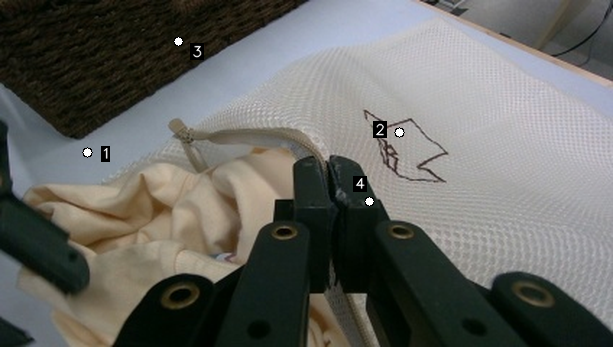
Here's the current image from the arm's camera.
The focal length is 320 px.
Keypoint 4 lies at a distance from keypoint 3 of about 11.8 in.
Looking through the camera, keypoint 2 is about 10.8 in away.
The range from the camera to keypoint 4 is 3.2 in.
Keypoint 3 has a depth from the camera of 12.1 in.
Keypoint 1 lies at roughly 11.2 in from the camera.
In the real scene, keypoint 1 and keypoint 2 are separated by 11.1 in, point to point.
